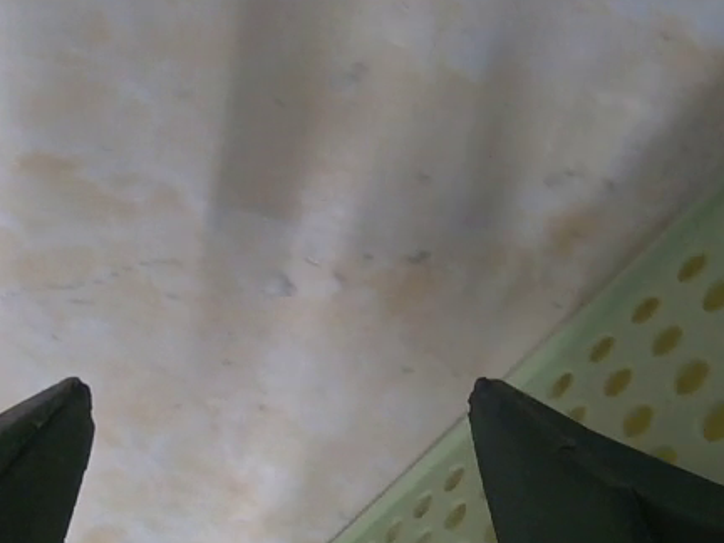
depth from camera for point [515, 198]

~182 millimetres

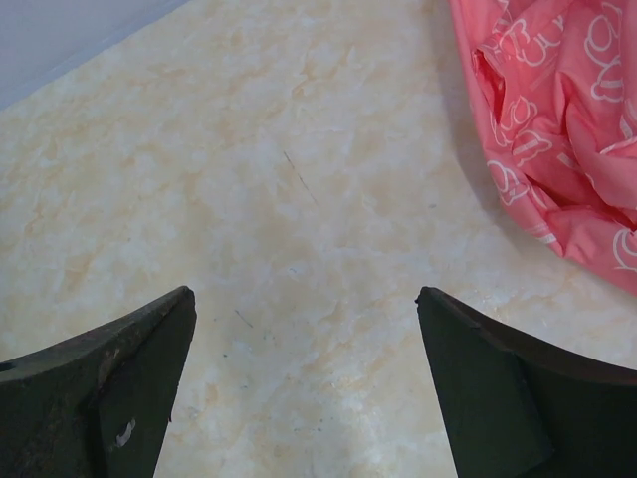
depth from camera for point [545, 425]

~71 millimetres

